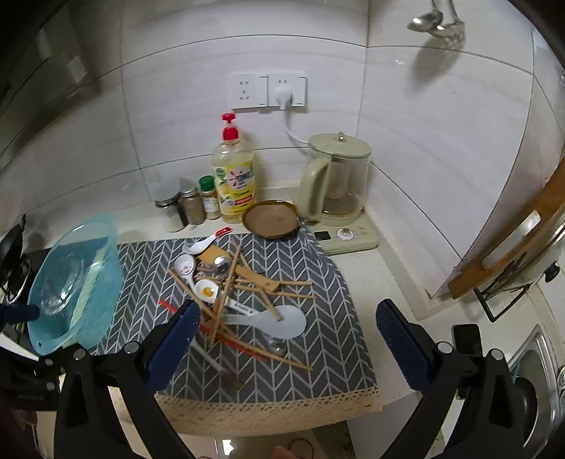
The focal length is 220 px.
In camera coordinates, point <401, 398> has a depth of twenty-four centimetres.
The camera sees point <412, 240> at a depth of thirty-seven centimetres.
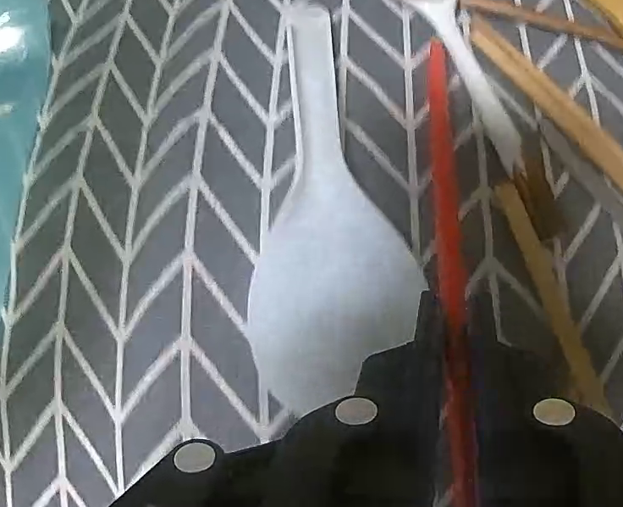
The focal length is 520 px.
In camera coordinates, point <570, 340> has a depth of seventeen centimetres.
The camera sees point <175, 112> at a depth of twenty-one centimetres.
